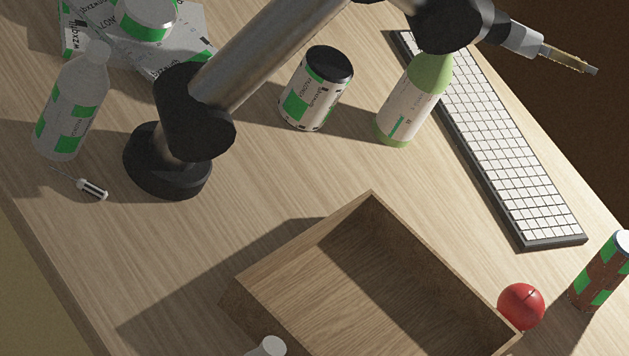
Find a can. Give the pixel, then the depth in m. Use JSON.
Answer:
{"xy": [601, 274], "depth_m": 2.394}

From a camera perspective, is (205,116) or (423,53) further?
(423,53)

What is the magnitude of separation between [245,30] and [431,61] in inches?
15.11

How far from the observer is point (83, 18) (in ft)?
7.82

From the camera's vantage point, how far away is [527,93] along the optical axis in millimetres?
4388

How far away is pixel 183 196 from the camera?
224.7 cm

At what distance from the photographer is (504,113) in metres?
2.65

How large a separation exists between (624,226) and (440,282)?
1965mm

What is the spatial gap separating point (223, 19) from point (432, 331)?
0.59m

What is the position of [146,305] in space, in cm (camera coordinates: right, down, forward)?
(-20.7, 15.8, 211.3)

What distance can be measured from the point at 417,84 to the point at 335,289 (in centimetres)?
34.6

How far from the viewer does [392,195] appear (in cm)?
244.1

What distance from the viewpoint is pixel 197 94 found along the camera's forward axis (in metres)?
2.16

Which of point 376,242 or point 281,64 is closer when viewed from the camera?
point 281,64

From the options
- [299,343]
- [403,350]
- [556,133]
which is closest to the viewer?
[299,343]

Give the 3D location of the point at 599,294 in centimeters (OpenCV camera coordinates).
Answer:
(40.2, 16.4, 241.5)

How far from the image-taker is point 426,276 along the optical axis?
7.646 feet

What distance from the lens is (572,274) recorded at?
249.4 centimetres
